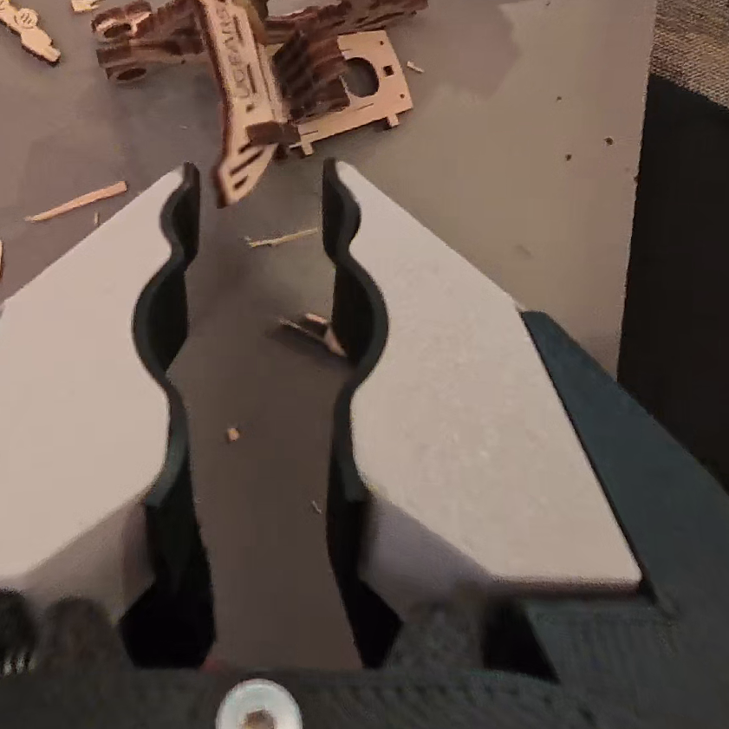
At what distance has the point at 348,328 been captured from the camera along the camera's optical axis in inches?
4.28

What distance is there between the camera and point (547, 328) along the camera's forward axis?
0.315 feet

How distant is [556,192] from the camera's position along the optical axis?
23.9 centimetres

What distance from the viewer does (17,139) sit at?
0.166 metres

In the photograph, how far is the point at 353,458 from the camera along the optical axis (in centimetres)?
7.7

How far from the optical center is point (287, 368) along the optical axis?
19.9 cm

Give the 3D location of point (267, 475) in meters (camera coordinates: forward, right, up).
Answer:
(0.196, -0.028, -0.028)

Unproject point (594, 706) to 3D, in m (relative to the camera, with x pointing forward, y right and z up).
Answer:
(0.059, 0.016, -0.024)

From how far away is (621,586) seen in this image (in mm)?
70

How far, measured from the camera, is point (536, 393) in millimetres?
87

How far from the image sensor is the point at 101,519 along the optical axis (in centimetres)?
6.8

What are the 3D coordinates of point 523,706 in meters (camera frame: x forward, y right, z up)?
(0.058, 0.011, -0.023)
